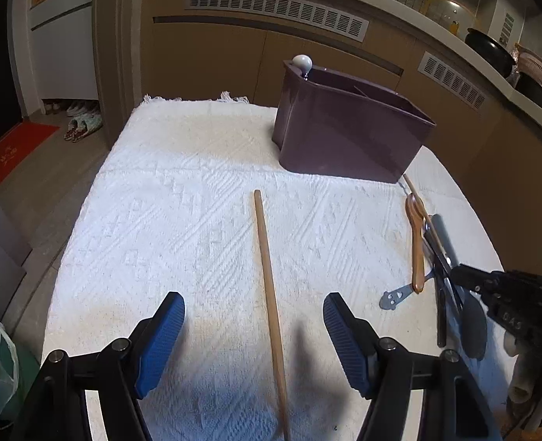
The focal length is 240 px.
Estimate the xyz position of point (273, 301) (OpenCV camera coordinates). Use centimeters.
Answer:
(0.2, 5.7, 16.5)

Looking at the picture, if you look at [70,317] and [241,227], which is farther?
[241,227]

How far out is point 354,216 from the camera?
9.51 inches

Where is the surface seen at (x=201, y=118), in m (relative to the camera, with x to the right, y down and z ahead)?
(-0.094, -0.143, 0.303)

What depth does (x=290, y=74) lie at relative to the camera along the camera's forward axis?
211 millimetres

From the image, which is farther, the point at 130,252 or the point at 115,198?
the point at 115,198

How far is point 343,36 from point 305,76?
54.7 cm

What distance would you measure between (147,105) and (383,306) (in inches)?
15.86

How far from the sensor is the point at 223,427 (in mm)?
101

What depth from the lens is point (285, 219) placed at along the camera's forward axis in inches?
8.56

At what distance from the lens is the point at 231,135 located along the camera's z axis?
286 millimetres

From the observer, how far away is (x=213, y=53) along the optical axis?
2.215 feet

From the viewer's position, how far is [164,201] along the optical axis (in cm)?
20.0

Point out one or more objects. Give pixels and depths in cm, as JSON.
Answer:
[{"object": "white textured cloth", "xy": [178, 201], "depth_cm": 20.3}, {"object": "white-knobbed utensil", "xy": [302, 62], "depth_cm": 21.4}, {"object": "wooden chopstick", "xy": [270, 311], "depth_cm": 16.0}]

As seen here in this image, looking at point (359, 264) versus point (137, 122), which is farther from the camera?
point (137, 122)

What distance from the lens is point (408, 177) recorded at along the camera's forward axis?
329 millimetres

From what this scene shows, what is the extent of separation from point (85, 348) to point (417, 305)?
0.275 m

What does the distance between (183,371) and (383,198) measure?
273mm
